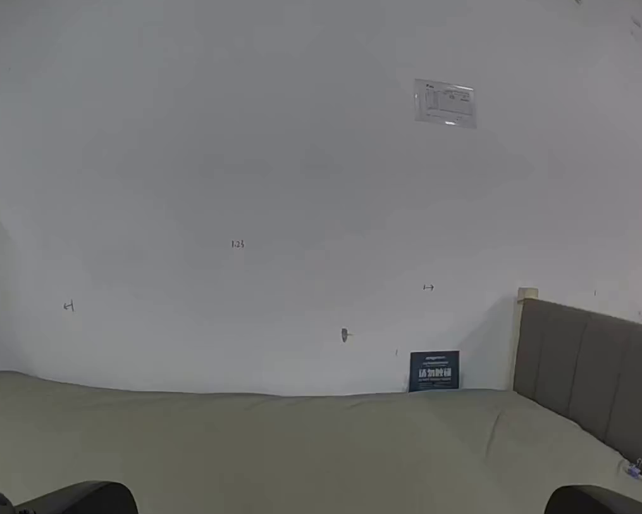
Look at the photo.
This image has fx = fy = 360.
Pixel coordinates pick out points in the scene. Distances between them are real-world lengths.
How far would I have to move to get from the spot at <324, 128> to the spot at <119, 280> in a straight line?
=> That's roughly 82.0 cm.
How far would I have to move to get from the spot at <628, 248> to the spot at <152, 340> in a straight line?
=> That's roughly 187.6 cm.
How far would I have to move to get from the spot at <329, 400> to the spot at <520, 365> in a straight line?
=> That's roughly 62.6 cm.
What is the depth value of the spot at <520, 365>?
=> Estimated at 100.1 cm.
